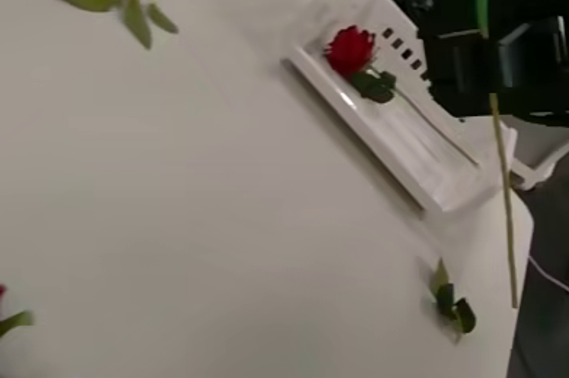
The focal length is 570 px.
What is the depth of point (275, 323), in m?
0.496
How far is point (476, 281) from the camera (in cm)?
79.9
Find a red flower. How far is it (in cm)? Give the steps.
Pixel: (348, 53)
Opposite edges: (336, 70), (366, 30)
Size in pixels = sqrt((366 - 336)^2 + (70 - 30)^2) = 50 px
Real size ≈ 7.7 cm
Distance = focal length * real size / size in pixels = 570 * 7.7 / 50 = 87.8 cm
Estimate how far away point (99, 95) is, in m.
0.526
